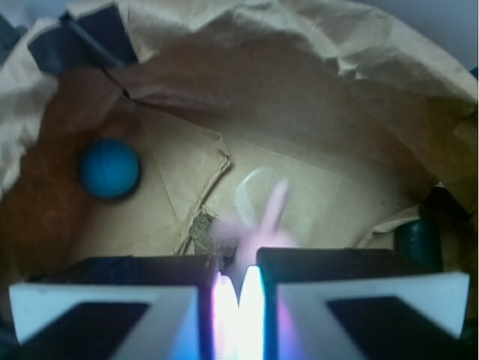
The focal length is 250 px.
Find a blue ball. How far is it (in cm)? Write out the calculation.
Position in the image: (108, 167)
Edges: (78, 168), (140, 168)
Size in the image = 140 - 78 = 62 px
Actual size ~ 3.9 cm
Depth = focal length * actual size / size in the image = 250 * 3.9 / 62 = 15.7 cm
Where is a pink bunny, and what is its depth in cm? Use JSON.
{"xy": [271, 213], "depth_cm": 17.3}
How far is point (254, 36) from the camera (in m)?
0.101
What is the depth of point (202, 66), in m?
0.152
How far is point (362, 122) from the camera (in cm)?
15.2
